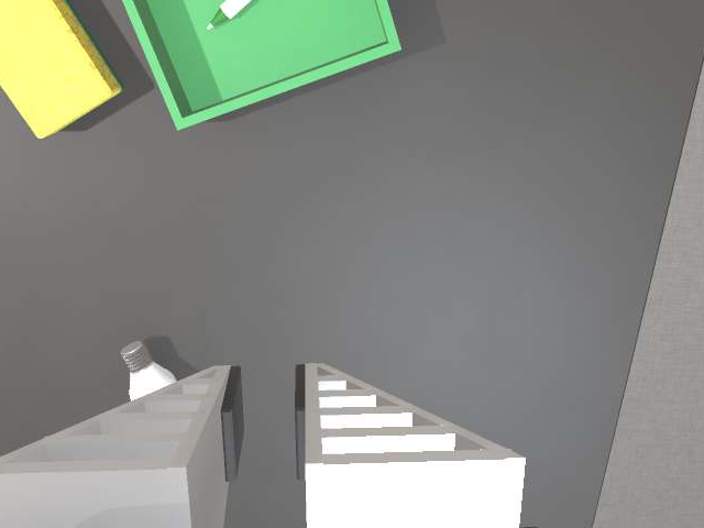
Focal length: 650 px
Q1. What's the as-the-crow-flies distance from the sponge at (40, 58) to the bulb at (144, 371), in mm? A rough figure will do. Leave out the unit.
A1. 215

Q2. Which is further into the scene, the bulb at (144, 371) or the sponge at (40, 58)?
A2. bulb

Q3. what is distance between the surface at (352, 317) and the surface at (623, 160)
Use mm. A rough figure will do. Leave out the unit.
A3. 206

Q4. Compute the depth of the surface at (251, 250) in camera coordinates. Use mm. A rough figure will do. Leave out the unit.
A4. 447

